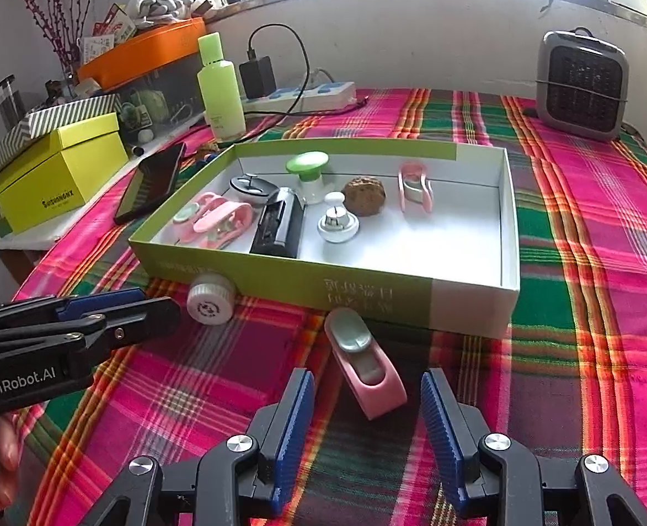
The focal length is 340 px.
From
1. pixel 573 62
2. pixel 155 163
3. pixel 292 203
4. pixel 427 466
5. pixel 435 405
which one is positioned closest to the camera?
pixel 435 405

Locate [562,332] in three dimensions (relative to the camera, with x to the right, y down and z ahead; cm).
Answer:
(12.0, 3.3, 13.8)

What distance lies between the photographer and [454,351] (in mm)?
146

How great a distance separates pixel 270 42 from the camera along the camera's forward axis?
23.09 inches

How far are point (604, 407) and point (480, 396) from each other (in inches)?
2.48

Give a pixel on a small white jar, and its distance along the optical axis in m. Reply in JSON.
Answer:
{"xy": [210, 297], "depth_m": 0.173}

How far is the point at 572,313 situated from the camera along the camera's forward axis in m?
0.144

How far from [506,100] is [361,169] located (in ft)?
1.096

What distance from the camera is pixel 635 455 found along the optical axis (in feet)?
0.265

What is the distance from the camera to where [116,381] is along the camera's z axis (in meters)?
0.171

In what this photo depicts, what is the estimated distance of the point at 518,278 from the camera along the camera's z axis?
12.6cm

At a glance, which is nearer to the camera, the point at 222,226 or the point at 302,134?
the point at 222,226

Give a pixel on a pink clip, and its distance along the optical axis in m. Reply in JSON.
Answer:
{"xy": [367, 365], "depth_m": 0.132}

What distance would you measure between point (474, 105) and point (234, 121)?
330 millimetres

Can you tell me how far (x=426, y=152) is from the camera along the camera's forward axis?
24.3 cm

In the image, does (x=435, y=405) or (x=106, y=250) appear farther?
(x=106, y=250)

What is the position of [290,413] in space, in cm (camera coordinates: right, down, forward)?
(-1.0, 4.3, 9.1)

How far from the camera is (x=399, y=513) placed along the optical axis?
9.9cm

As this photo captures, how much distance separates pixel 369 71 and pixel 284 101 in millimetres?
217
